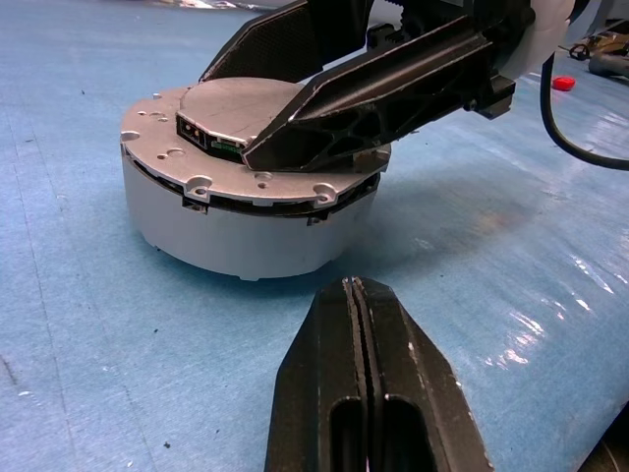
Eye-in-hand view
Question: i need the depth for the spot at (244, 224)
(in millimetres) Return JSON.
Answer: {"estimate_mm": 115}

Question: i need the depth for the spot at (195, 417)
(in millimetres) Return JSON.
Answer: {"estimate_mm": 109}

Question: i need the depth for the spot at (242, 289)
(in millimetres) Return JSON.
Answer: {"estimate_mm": 145}

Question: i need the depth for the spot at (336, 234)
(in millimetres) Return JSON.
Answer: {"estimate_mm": 132}

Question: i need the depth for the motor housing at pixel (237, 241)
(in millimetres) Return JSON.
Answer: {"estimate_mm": 120}

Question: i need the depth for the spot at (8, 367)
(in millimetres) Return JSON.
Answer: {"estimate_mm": 108}

